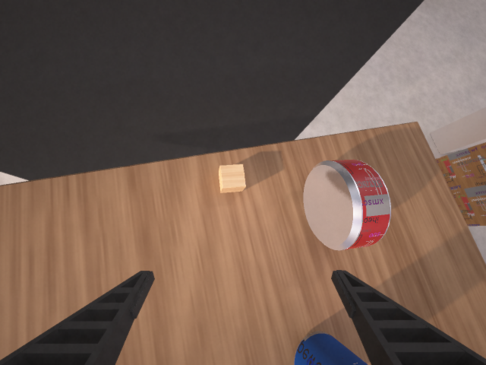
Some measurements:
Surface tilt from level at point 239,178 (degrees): 0
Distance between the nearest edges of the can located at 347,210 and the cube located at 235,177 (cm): 7.0
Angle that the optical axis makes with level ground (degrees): 72
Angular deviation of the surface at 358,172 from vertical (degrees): 61
